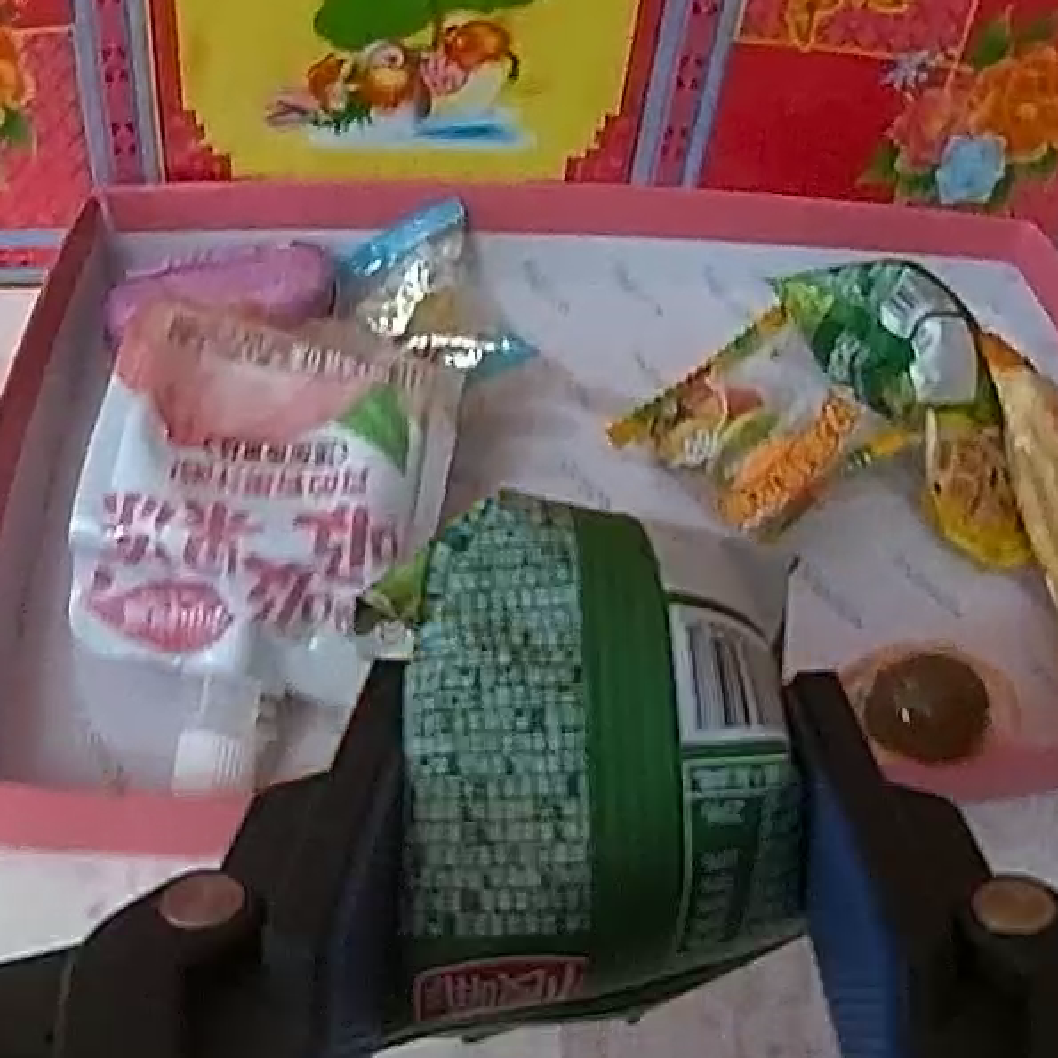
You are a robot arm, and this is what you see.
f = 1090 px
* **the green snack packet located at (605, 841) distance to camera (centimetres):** 9.3
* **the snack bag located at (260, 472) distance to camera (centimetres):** 19.8
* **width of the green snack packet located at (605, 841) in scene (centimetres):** 3.6
